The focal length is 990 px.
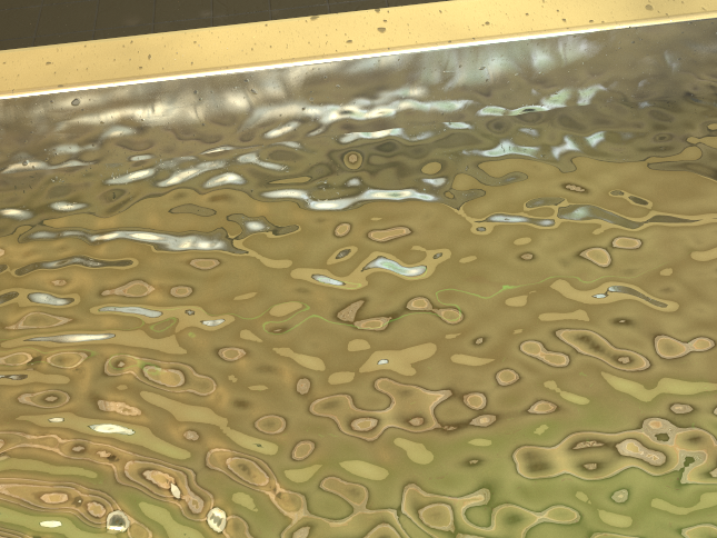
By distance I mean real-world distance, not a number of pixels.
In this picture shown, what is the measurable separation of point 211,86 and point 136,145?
0.41 feet

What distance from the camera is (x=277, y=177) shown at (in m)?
1.16

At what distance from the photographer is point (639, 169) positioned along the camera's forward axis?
1.13 meters

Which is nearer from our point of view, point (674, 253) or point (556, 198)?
point (674, 253)

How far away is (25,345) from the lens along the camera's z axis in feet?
3.29

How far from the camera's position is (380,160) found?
1.17 m

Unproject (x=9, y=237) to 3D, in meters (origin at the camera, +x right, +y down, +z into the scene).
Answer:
(-0.39, -0.04, 1.11)

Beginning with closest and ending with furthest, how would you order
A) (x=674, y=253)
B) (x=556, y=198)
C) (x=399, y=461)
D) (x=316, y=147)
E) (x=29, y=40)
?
(x=399, y=461)
(x=674, y=253)
(x=556, y=198)
(x=316, y=147)
(x=29, y=40)

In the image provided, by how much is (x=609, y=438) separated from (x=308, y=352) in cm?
30

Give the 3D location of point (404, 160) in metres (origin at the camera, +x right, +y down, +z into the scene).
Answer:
(0.05, -0.13, 1.16)

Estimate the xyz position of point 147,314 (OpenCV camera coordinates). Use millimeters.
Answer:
(-218, 46, 1025)

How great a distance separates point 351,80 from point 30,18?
178cm

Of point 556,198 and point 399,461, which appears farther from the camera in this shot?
point 556,198

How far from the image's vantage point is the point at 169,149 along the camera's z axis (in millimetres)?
1190

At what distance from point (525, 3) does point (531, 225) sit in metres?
0.29

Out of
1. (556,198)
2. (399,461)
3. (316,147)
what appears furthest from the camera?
(316,147)

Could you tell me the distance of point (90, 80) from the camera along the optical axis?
112 cm

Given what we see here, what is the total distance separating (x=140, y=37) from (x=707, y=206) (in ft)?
2.25

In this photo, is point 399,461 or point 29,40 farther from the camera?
point 29,40

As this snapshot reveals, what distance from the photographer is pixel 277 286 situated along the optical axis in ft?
3.40

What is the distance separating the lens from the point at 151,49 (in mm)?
1154

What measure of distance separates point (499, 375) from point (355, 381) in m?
0.14

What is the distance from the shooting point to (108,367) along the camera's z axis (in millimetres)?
977
